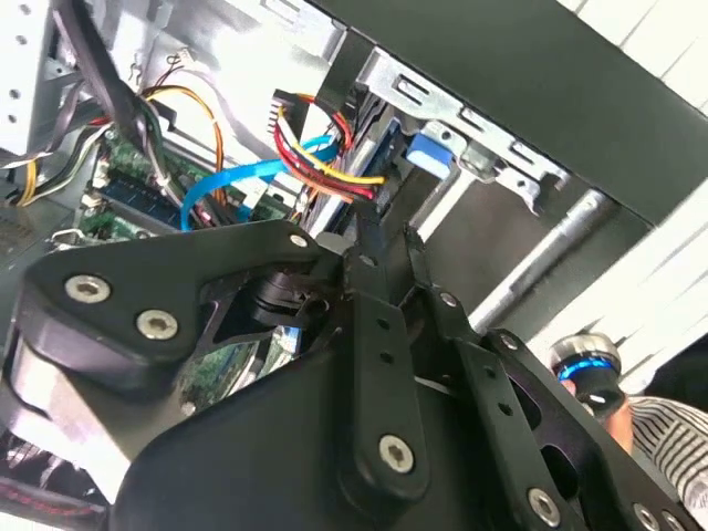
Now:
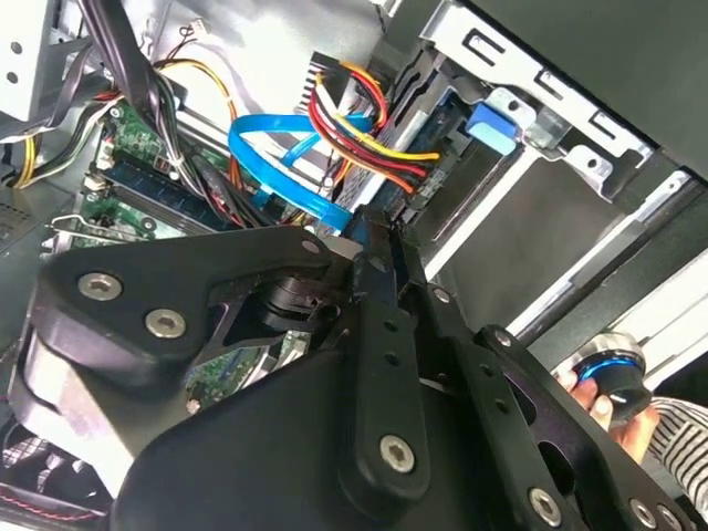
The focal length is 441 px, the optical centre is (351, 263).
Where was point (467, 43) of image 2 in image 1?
[396, 86]
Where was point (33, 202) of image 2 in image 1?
[35, 218]
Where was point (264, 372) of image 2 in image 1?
[252, 375]
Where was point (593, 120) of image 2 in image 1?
[513, 148]
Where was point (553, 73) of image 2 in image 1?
[473, 110]
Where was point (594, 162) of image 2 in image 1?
[523, 182]
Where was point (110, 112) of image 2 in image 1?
[104, 134]
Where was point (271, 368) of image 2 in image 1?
[259, 372]
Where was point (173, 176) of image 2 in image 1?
[163, 193]
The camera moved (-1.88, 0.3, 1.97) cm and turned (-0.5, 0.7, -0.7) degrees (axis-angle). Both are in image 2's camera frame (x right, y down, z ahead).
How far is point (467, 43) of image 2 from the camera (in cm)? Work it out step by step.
In image 1: (396, 86)
Lens distortion: small
With the camera's turn undone = (396, 86) rotated by (0.5, -0.7, 0.7) degrees = (393, 82)
Shift in x = 393 − 467 = -74 px
Pixels from centre = 393 − 351 = 42 px
Depth = (focal length × move right − pixels from centre × move ahead) ÷ shift = (441 × (-1.88) − 42 × 1.97) ÷ (-74) = (-829.08 − 82.74) ÷ (-74) = -911.82 ÷ (-74) = 12.3 cm
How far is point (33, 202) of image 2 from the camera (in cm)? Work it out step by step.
In image 1: (35, 218)
Lens distortion: small
With the camera's turn undone = (35, 218) rotated by (0.5, -0.7, 0.7) degrees = (27, 210)
Shift in y = 210 − 202 = 8 px, too small to triangulate
Estimated depth ≈ 30.8 cm
